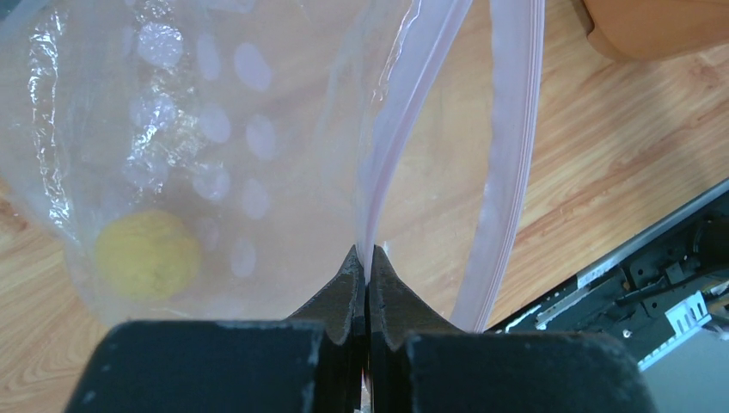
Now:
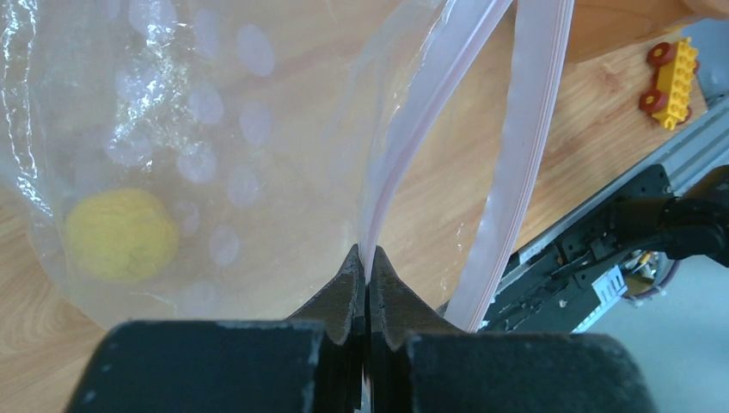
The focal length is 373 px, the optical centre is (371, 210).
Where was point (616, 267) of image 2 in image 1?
[698, 293]
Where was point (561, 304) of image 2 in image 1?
[625, 334]
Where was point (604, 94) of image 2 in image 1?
[698, 91]
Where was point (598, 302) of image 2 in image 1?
[672, 333]
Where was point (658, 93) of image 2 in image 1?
out of view
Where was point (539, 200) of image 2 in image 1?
[605, 219]
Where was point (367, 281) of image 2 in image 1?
on the gripper
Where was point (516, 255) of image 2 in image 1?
[573, 278]
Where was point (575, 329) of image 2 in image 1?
[641, 362]
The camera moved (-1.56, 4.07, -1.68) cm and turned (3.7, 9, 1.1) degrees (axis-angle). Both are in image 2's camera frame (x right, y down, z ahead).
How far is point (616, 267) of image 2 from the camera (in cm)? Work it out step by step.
Match in image 1: (698, 293)
Lens distortion: small
Corrected for the turn = (698, 293) rotated by (-3.7, -9, -1.1) degrees = (612, 303)
Disparity in y = 303 - 267 = 36 px
Pixels from centre = 303 - 210 = 93 px
Depth = (focal length * move down - pixels from centre * move ahead) / disparity = (373 * 4.07 - 93 * (-1.68)) / 36 = (1518.11 - (-156.24)) / 36 = 1674.35 / 36 = 46.5 cm
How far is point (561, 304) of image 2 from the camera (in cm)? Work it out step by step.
Match in image 1: (625, 334)
Lens distortion: small
Corrected for the turn = (625, 334) rotated by (-3.7, -9, -1.1) degrees = (554, 345)
Disparity in y = 345 - 304 = 41 px
Pixels from centre = 345 - 210 = 135 px
Depth = (focal length * move down - pixels from centre * move ahead) / disparity = (373 * 4.07 - 135 * (-1.68)) / 41 = (1518.11 - (-226.8)) / 41 = 1744.91 / 41 = 42.6 cm
